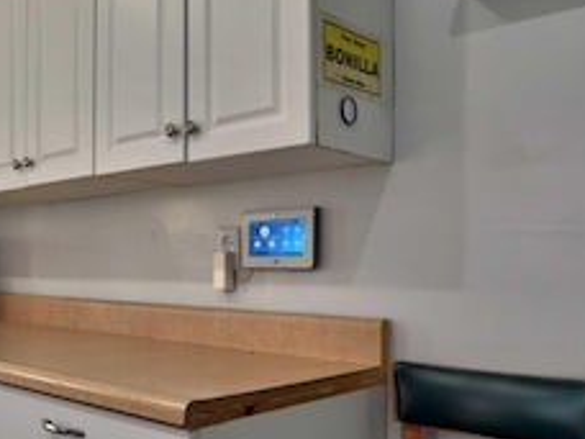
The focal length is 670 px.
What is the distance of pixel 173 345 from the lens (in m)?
1.76

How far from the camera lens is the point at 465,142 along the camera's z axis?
1.54m

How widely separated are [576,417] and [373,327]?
41 cm

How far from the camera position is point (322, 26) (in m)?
1.41

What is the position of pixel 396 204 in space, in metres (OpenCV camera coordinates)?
(0.20, -0.02, 1.59)

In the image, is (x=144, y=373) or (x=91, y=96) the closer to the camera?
(x=144, y=373)

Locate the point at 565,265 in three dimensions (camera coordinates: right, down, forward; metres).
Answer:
(0.48, 0.10, 1.42)

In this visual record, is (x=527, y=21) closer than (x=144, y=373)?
No

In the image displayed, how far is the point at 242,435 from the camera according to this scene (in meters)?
1.10

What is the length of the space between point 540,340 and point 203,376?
641 millimetres

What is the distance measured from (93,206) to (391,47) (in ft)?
3.33

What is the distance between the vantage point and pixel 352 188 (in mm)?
1635

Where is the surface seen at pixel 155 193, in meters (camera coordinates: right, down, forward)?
(-0.41, -0.07, 1.96)

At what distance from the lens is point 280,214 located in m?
1.69

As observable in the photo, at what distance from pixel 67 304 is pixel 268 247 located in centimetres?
81

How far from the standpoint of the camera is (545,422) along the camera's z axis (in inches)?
51.4

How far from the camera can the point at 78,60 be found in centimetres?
174

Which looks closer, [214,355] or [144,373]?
[144,373]

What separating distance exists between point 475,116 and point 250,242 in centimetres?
56

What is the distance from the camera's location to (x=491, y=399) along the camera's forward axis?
1.36 metres

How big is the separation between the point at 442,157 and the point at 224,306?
2.04 ft
